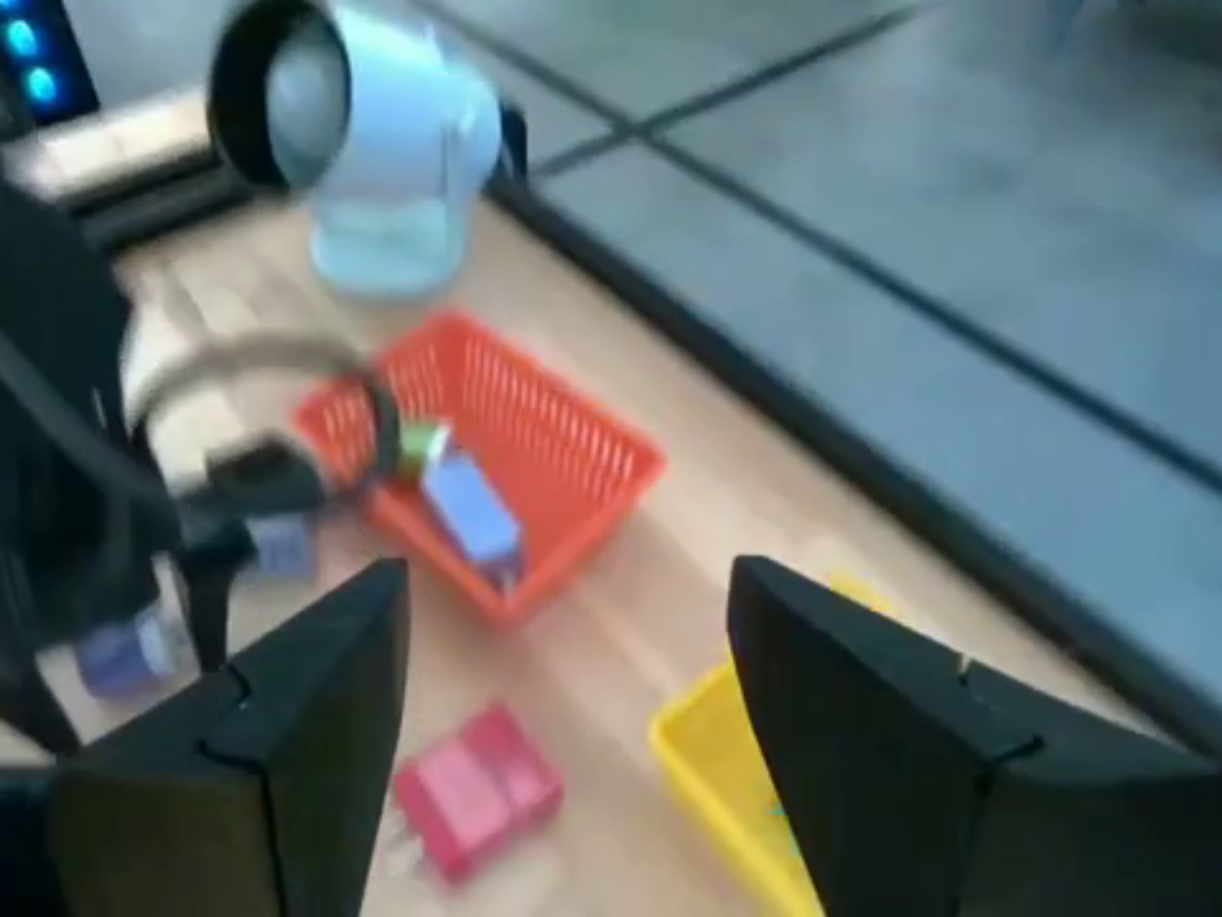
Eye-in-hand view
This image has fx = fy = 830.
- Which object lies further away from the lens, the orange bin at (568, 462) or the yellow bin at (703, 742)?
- the orange bin
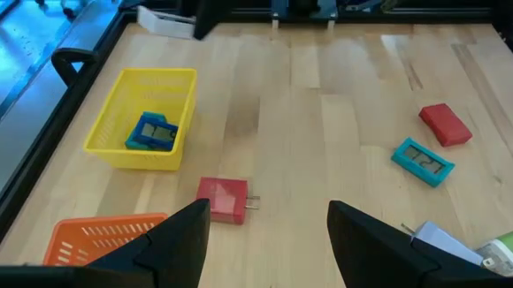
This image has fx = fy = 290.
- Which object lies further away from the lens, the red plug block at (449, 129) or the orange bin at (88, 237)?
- the red plug block
